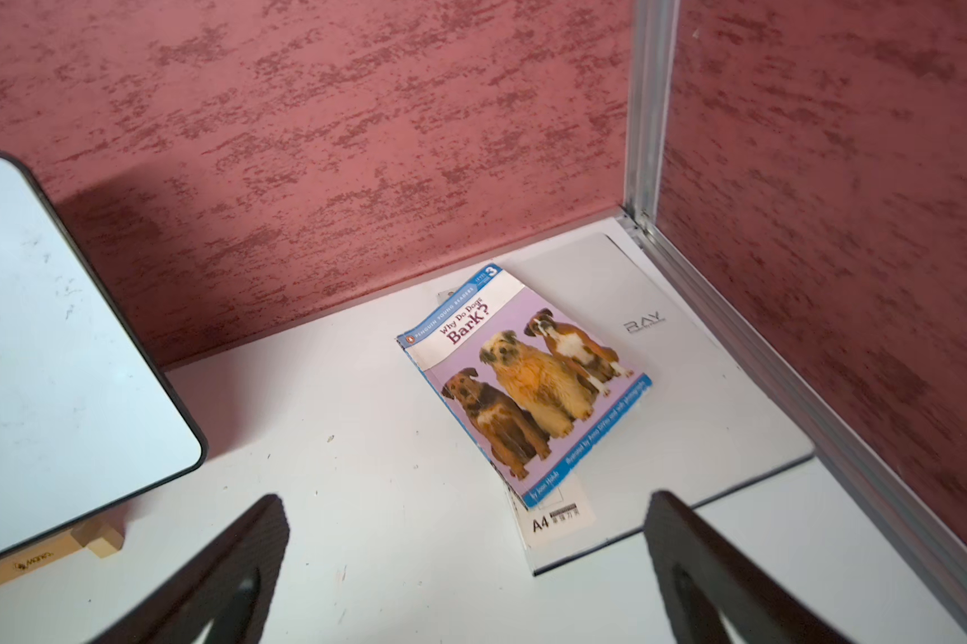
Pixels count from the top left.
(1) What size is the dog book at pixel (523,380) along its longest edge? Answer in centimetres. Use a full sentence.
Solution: At full length, the dog book at pixel (523,380) measures close to 22.0 cm.
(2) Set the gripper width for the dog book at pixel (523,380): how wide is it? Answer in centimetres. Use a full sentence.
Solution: From the image, the width of the dog book at pixel (523,380) is estimated at 15.1 cm.
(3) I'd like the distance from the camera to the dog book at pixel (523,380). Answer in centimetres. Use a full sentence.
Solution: The dog book at pixel (523,380) sits 36.7 cm from the camera.
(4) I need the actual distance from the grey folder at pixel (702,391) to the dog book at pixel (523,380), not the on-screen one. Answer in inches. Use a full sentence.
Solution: The distance separating the grey folder at pixel (702,391) and the dog book at pixel (523,380) is roughly 6.2 in.
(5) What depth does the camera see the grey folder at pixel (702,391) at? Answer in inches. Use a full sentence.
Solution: From the viewpoint of this photo, the grey folder at pixel (702,391) is 13.1 in away.
